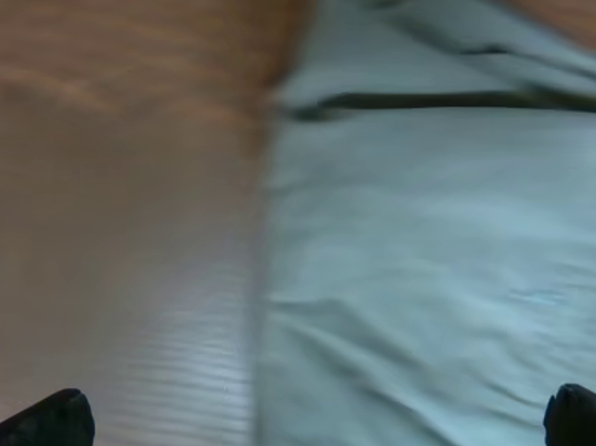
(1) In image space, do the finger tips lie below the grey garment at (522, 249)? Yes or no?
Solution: yes
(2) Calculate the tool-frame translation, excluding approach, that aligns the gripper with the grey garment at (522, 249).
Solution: right: 0.109 meters, down: 0.045 meters
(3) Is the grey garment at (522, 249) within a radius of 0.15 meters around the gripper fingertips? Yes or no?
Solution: no
